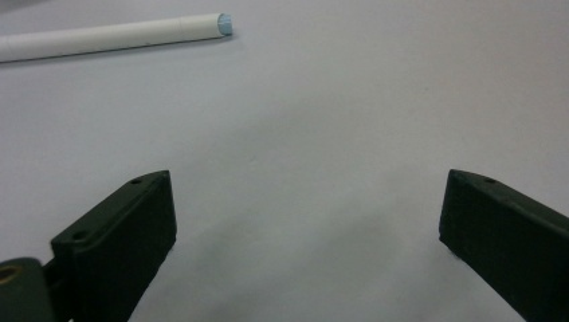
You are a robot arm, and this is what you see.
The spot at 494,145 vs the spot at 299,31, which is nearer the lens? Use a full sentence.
Of the spot at 299,31 and the spot at 494,145, the one nearer the lens is the spot at 494,145.
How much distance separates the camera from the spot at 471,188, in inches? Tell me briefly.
The spot at 471,188 sits 3.0 inches from the camera.
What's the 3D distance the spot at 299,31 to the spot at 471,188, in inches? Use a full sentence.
The straight-line distance between the spot at 299,31 and the spot at 471,188 is 5.4 inches.
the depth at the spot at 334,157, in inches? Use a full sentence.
The distance between the lens and the spot at 334,157 is 5.1 inches.
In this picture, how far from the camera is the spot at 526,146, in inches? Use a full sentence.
The spot at 526,146 appears at a camera distance of 5.3 inches.
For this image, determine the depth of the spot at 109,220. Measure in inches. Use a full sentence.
Measured from the camera, the spot at 109,220 is 2.4 inches away.
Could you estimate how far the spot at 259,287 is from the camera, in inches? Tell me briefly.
The depth at the spot at 259,287 is 4.1 inches.
